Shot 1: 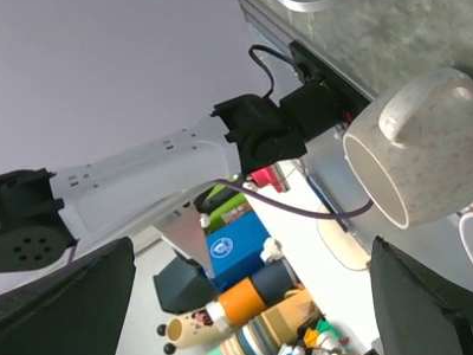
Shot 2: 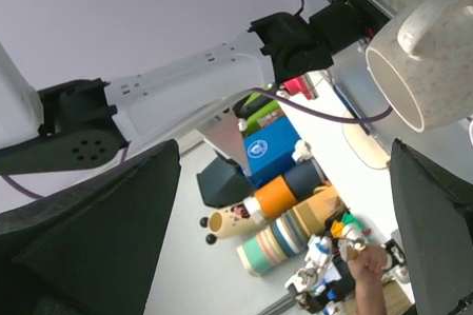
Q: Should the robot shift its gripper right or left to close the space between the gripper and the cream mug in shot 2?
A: right
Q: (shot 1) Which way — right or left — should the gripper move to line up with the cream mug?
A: right
